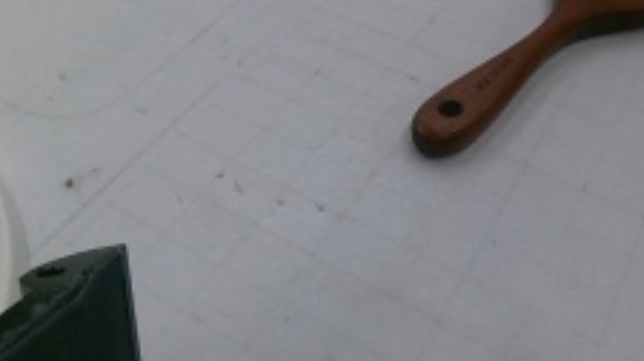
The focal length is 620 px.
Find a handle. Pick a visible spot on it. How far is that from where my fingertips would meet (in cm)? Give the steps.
Where the fingertips would meet: pixel (425, 279), depth ~ 11.4 cm
Handle: pixel (453, 116), depth ~ 24.3 cm
Ahead = object depth - fingertip depth = 24.3 - 11.4 = 12.9 cm
Right of the fingertips ~ 2.2 cm
Down from the fingertips ~ -5.5 cm
Straight-line distance = sqrt(ahead**2 + right**2 + down**2) = sqrt(12.9**2 + 2.2**2 + (-5.5)**2) = 14.2 cm
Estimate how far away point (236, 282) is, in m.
0.202
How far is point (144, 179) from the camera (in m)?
0.224
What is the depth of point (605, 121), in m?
0.259
